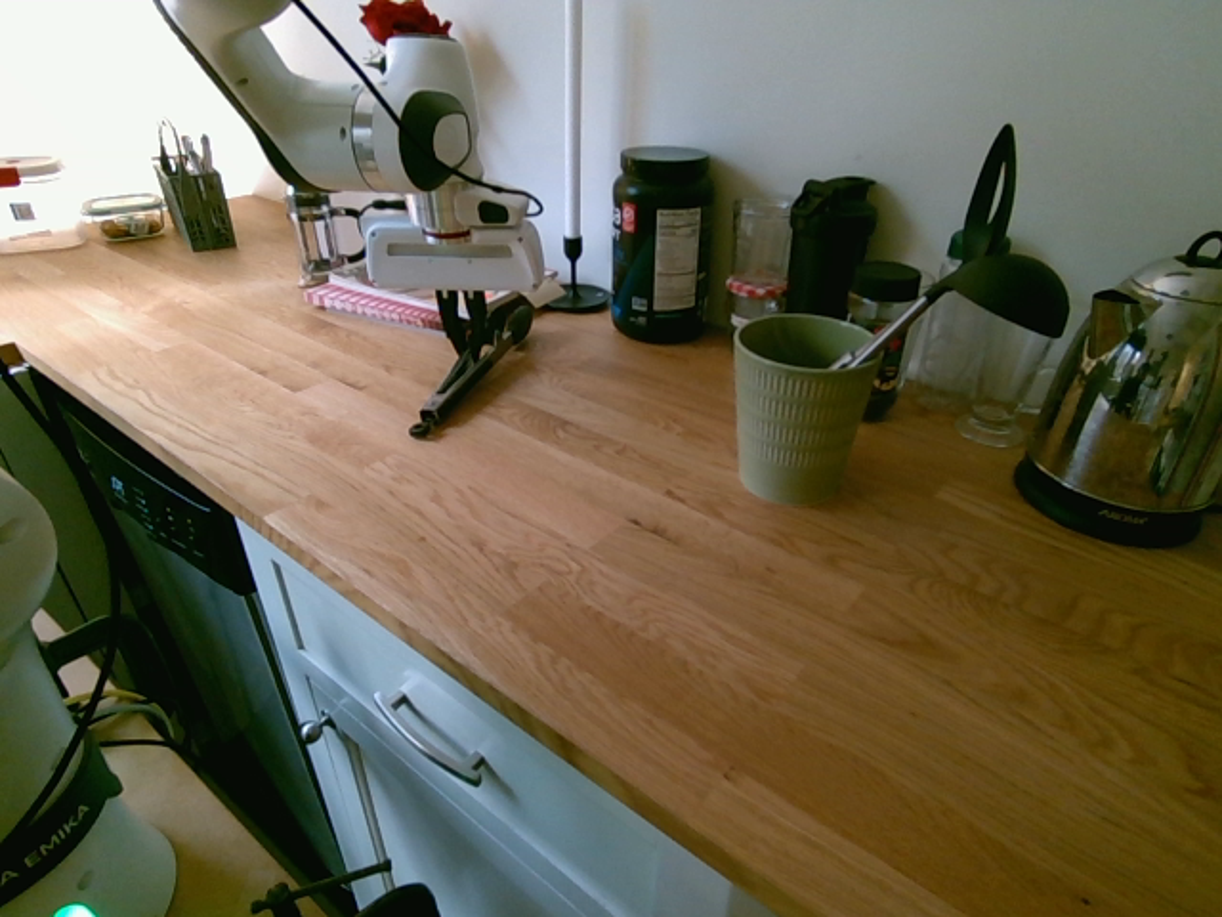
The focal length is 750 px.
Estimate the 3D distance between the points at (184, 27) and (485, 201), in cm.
29.9
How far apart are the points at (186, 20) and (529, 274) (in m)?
0.380
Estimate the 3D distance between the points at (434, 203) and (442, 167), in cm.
9.2
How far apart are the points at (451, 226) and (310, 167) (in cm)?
14.9
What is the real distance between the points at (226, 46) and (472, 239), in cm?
29.7
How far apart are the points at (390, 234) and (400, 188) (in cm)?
14.2
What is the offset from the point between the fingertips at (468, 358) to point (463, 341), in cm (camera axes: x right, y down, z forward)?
-0.4, -1.8, -1.7
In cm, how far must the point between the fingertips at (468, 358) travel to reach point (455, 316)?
6.1
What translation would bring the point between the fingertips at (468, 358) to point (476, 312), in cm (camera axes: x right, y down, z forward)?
1.8, -4.7, -4.8
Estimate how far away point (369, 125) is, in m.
0.646
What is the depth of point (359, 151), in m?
0.658
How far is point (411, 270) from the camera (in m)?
0.839
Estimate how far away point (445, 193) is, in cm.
76.2
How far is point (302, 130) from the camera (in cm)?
66.3
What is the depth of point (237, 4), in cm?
48.1
